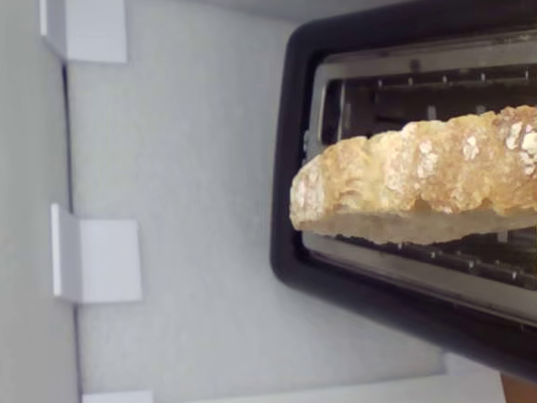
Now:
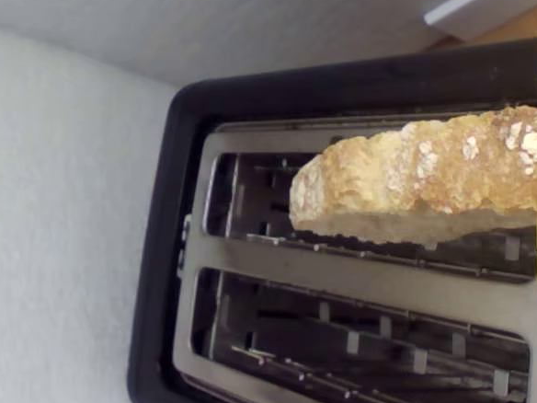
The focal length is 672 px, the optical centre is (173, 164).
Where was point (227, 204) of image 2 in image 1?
[337, 120]
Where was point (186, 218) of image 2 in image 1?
[305, 133]
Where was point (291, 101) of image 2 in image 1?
[384, 32]
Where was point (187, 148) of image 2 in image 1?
[301, 78]
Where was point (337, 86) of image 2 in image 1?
[418, 17]
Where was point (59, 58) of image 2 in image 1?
[195, 11]
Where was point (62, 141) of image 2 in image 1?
[204, 80]
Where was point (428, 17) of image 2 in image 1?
out of view
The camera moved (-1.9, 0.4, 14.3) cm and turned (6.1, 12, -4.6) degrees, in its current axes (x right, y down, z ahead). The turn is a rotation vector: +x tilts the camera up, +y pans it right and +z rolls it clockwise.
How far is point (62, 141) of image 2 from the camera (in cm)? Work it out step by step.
Same point in image 1: (204, 80)
Lens distortion: small
Without the rotation = (204, 80) rotated by (-6.1, -12, 4.6) degrees = (66, 149)
Parallax in y = 149 − 141 = 8 px, too small to triangulate
Depth by eye ≈ 60.9 cm
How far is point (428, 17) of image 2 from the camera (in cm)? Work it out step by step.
Same point in image 1: out of view, so can't triangulate
Depth by eye ≈ 61.6 cm
